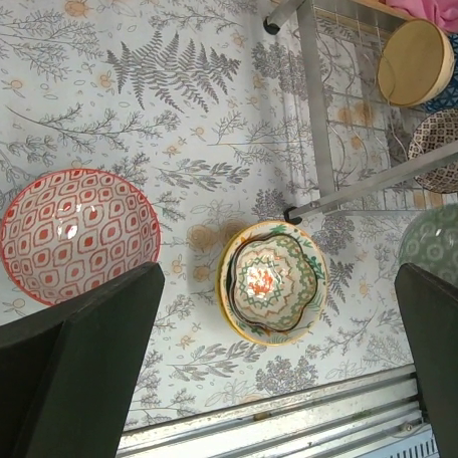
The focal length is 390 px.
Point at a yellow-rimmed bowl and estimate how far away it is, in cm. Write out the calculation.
Location: (257, 334)
Opposite edges: (272, 221), (272, 345)
Size in pixels = 345 - 221 = 124 px
Physical size: about 12.1 cm
Distance from the camera = focal length * physical size / size in pixels = 390 * 12.1 / 124 = 38.1 cm
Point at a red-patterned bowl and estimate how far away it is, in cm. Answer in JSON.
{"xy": [80, 226], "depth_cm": 35.9}
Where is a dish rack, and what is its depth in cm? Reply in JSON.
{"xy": [378, 187], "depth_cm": 35.8}
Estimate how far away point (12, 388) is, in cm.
6.9
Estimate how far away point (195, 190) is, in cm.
43.2
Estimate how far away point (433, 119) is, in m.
0.545
